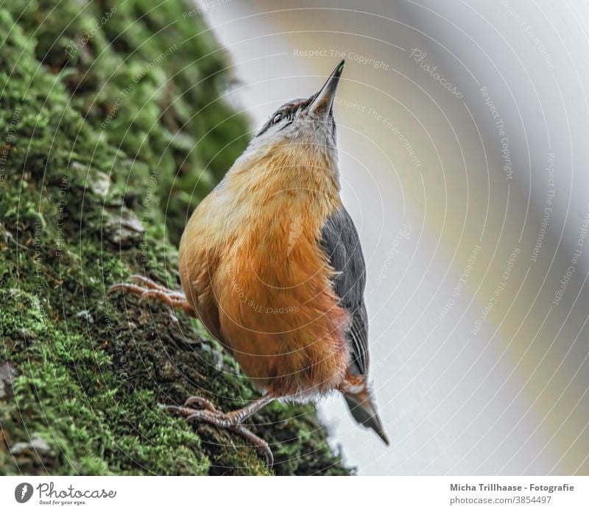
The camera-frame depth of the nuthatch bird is 25.6cm.
